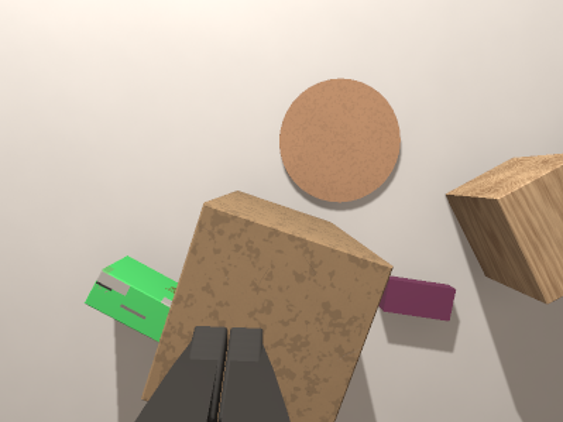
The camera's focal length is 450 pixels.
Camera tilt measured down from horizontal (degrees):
86
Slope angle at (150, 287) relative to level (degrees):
89
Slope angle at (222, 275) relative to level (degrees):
0
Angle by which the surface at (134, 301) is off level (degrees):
0
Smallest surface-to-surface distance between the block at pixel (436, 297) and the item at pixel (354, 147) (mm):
65
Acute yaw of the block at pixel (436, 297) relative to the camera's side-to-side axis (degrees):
9
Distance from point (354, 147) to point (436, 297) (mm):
132
